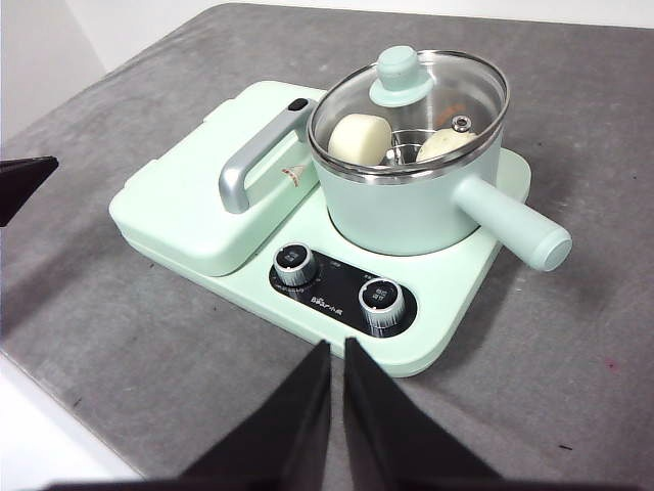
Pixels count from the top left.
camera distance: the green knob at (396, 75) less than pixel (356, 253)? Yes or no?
Yes

